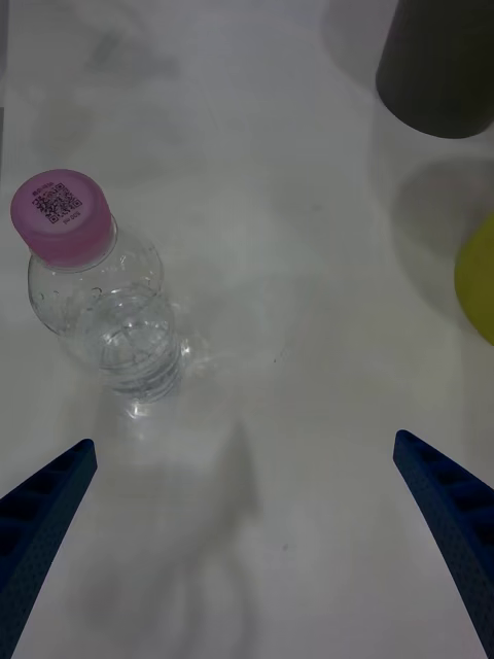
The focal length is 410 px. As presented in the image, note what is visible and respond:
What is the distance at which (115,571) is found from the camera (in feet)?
0.920

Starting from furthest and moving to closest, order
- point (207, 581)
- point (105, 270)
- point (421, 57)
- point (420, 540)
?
point (421, 57) → point (420, 540) → point (207, 581) → point (105, 270)

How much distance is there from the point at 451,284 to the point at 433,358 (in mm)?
84

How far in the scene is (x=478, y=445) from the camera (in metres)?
0.347

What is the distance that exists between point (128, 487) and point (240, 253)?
0.223 m

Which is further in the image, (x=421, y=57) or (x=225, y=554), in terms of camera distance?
(x=421, y=57)

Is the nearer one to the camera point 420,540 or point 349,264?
point 420,540

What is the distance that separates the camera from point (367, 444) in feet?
1.098

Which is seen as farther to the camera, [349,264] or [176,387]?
[349,264]

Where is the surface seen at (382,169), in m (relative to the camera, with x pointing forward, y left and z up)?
(0.441, -0.153, 0.179)

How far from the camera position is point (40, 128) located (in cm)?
41.4

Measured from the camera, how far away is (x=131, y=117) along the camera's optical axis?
42.8 cm

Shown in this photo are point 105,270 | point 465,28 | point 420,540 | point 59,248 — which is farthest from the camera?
point 465,28

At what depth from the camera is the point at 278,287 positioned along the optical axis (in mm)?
375

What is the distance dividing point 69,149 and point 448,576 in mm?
511

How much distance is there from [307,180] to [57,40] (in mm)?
334

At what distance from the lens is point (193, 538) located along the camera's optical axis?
0.961 feet

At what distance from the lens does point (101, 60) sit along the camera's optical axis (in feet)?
1.491

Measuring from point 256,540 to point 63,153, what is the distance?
40.0 cm

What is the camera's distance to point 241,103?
45.4 centimetres

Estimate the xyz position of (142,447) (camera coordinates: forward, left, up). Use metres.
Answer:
(0.312, 0.077, -0.089)

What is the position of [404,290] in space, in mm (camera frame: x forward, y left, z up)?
(391, -157, 40)

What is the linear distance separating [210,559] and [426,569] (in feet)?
0.548
